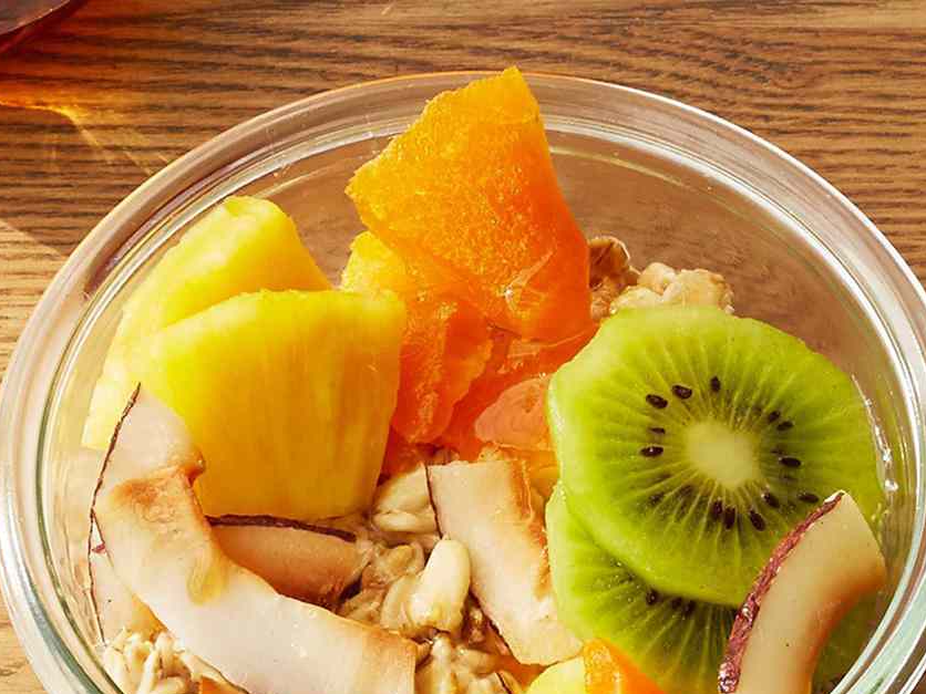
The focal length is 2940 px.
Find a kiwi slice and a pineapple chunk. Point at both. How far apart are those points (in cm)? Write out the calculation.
Kiwi slice: pixel (703, 444), depth: about 33.1 cm
Pineapple chunk: pixel (281, 397), depth: about 32.7 cm
Difference in the image plane: about 4.7 cm
Depth difference = 33.1 - 32.7 = 0.4 cm
Total distance = sqrt(difference in the image plane^2 + depth difference^2) = sqrt(4.7^2 + 0.4^2) = 4.7 cm
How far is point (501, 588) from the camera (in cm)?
33.2
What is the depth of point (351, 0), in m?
0.411
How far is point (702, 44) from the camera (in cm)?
40.9
